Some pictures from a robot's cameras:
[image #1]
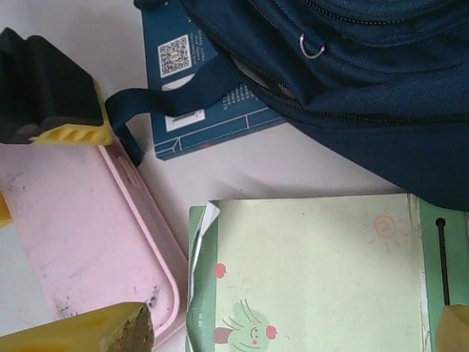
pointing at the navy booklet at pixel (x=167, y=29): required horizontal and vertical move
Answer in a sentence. 0.088 meters to the left and 0.055 meters up should do it.
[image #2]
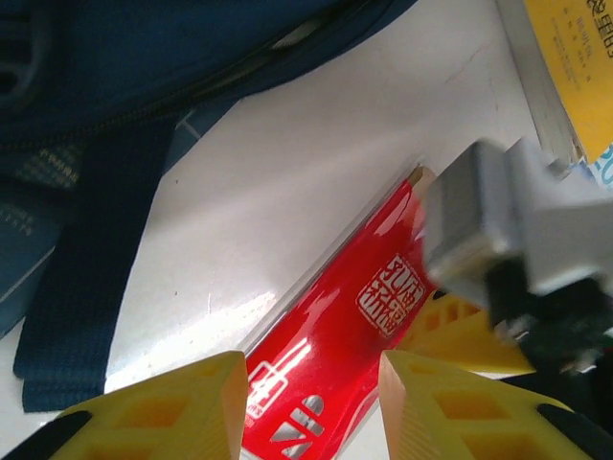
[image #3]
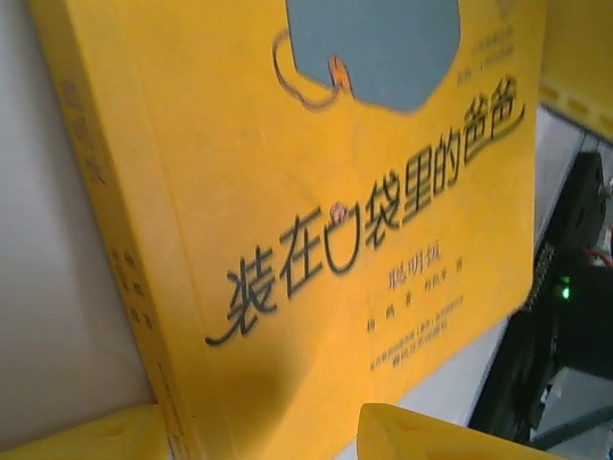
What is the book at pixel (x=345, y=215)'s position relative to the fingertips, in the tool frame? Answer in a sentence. Travel 0.019 meters to the right, 0.037 meters up and 0.027 meters forward.
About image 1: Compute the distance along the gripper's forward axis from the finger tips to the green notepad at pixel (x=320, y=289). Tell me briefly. Something like 0.077 meters.
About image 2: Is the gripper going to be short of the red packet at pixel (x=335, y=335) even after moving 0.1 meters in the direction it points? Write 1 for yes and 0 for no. 0
